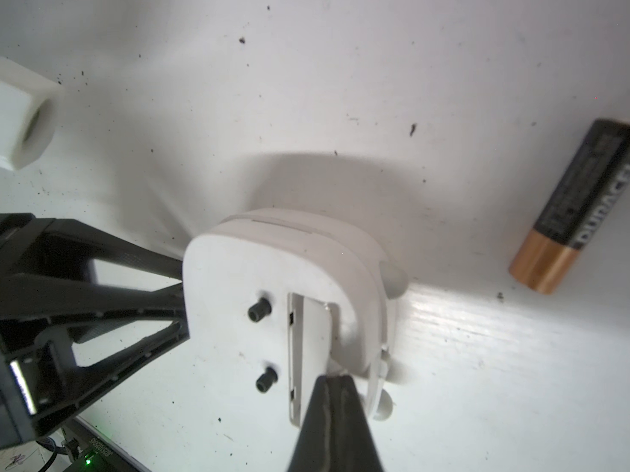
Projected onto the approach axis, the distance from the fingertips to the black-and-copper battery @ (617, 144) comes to 1.1 centimetres.
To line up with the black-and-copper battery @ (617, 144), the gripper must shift right.
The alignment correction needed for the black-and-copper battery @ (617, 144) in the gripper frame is 7.2 centimetres right and 7.3 centimetres up.
